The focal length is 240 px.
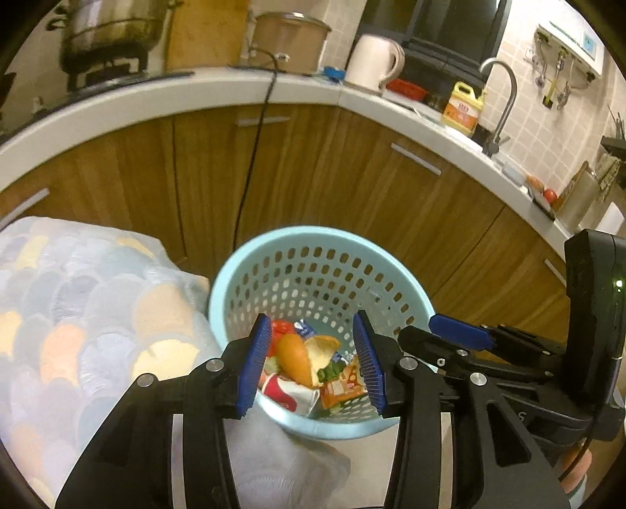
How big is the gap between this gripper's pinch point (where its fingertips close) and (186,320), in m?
0.092

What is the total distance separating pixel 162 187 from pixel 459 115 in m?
1.042

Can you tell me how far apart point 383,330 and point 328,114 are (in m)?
0.570

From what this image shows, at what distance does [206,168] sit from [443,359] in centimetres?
47.7

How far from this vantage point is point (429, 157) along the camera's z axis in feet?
1.629

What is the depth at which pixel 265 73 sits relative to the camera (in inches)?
18.45

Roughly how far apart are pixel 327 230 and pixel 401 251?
1.340 feet

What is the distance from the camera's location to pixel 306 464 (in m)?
0.115

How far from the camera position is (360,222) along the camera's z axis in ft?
2.367

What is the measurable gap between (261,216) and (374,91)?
606mm

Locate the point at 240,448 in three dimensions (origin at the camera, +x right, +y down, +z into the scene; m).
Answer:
(-0.043, 0.111, 0.105)

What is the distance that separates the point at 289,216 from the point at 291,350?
1.815 feet

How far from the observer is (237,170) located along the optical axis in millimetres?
486

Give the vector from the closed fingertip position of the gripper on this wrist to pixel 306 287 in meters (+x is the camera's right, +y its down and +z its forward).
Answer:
(-0.011, 0.013, 0.275)

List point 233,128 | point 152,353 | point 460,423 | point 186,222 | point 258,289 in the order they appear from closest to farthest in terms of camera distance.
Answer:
point 460,423 < point 152,353 < point 258,289 < point 233,128 < point 186,222

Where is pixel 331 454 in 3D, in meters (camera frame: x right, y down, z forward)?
(0.019, 0.199, 0.186)

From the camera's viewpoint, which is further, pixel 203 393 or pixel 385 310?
pixel 385 310

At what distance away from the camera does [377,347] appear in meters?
0.088

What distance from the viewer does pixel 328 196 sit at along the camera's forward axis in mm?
754

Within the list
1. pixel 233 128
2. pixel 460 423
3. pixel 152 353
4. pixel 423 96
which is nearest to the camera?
pixel 460 423

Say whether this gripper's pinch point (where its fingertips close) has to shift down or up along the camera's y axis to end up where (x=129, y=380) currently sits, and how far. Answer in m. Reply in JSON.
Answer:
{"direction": "down", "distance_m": 0.042}

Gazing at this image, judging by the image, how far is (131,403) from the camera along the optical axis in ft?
0.168

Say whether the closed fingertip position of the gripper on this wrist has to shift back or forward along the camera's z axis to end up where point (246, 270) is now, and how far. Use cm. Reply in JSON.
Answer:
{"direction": "forward", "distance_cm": 15.6}

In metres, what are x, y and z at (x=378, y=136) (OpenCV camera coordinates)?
(0.171, -0.320, 0.551)

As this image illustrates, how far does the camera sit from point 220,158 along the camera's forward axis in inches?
16.78

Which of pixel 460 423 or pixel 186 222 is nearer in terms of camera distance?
pixel 460 423
